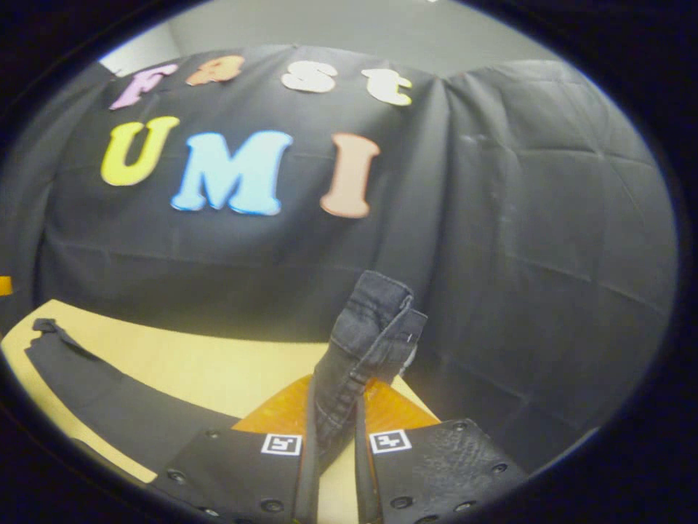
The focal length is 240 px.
### Say the depth of the point at (218, 256). Use a full sentence.
From the lens, the point at (218, 256) is about 23.6 in away.

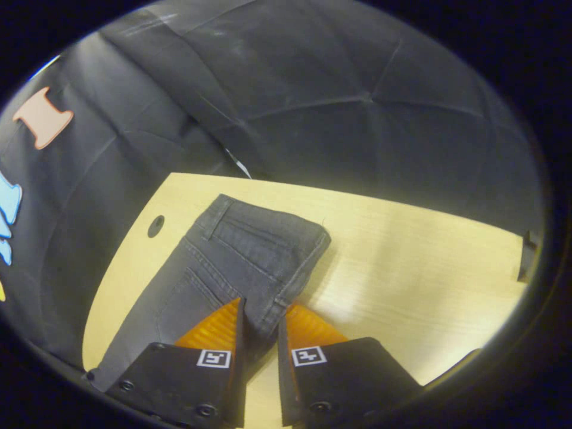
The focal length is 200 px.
### Say the depth of the point at (241, 159). Use a full sentence.
From the lens, the point at (241, 159) is about 23.2 in away.

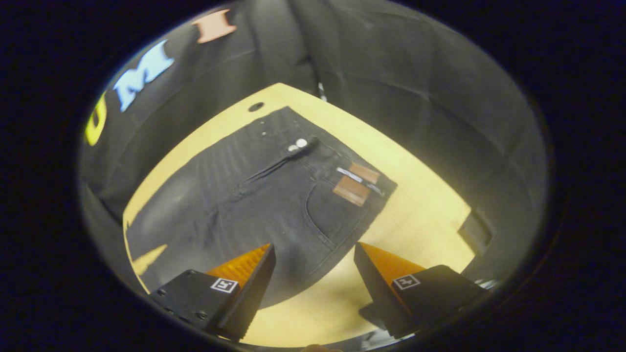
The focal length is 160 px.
### Say the depth of the point at (315, 298). Use a full sentence.
From the lens, the point at (315, 298) is about 6.0 in away.

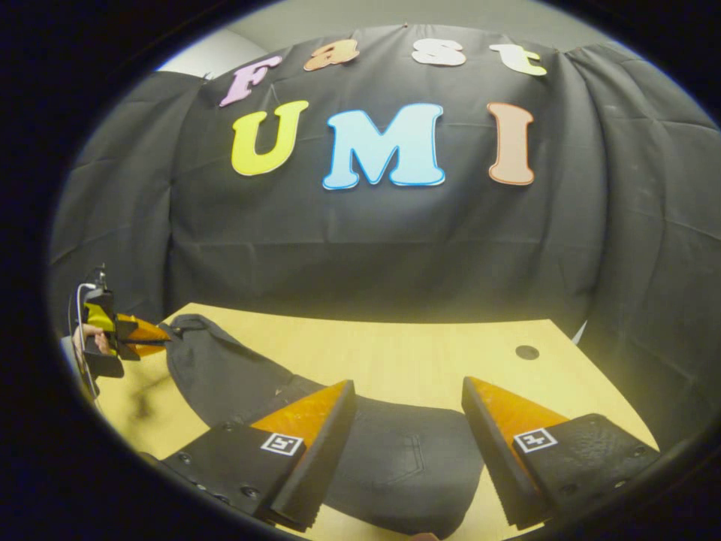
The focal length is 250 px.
### Say the depth of the point at (343, 165). Use a full sentence.
From the lens, the point at (343, 165) is about 24.7 in away.

